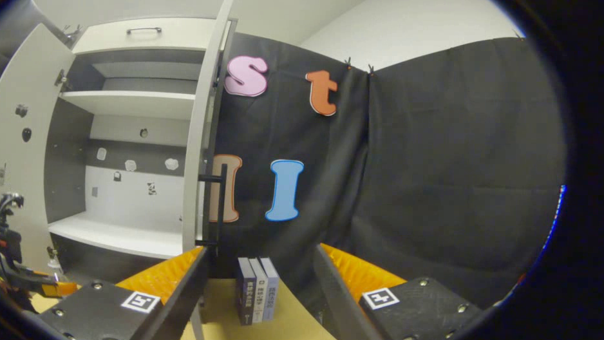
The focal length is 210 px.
For the log: distance between the spot at (249, 252) and the spot at (282, 196) in centimeters? Number only.
Answer:
35.2
what depth is the spot at (355, 159) at
Give it in centimeters. Number only.
Answer:
102.3
What distance is the spot at (173, 205) from the camera at in centimeters? Number only.
Answer:
64.5
i need the depth for the spot at (259, 105)
Give it in centimeters. Number only.
Answer:
84.0
From this vantage point, how far off is the spot at (282, 196) in centimeters? Number only.
Answer:
92.5
